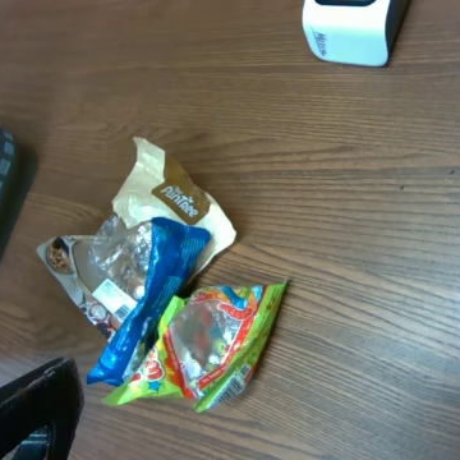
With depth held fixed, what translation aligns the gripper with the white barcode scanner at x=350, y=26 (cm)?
6.8 cm right and 8.3 cm up, roughly.
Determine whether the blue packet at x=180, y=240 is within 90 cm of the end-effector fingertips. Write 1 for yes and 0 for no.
1
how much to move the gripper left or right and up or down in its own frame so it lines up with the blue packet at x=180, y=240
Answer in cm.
It's 10.7 cm left and 12.8 cm down.
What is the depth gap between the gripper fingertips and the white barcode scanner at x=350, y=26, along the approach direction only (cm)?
Roughly 36.8 cm ahead of the tips.
